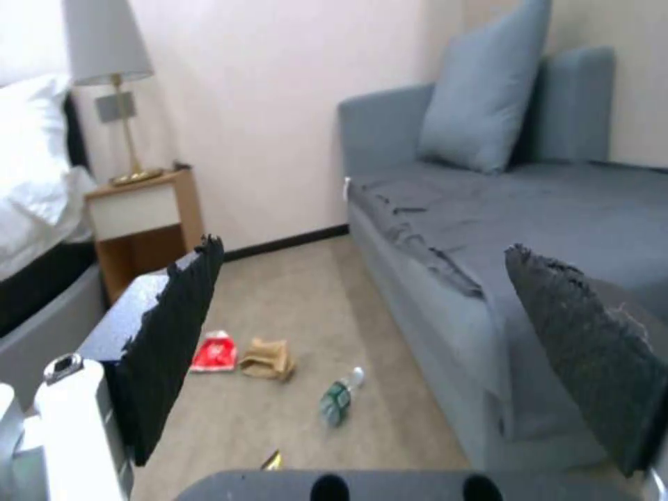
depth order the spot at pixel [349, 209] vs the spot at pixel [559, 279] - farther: the spot at pixel [349, 209]
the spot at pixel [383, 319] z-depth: 3.9 feet
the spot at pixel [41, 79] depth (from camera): 5.2 feet
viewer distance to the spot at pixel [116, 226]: 5.0 feet
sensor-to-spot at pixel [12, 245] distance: 3.6 feet
